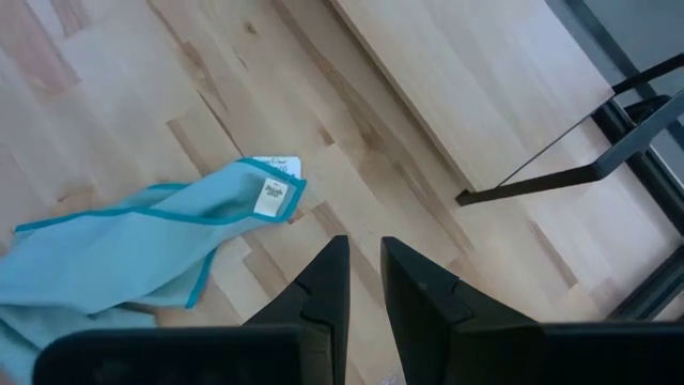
**Question:** Horizontally speaking, is the shelf board at (469,96) right of the tool tip?
**Answer:** yes

**Question:** How far back from the lens is the shelf board at (469,96)? Answer in millimeters. Just the number.
**Answer:** 357

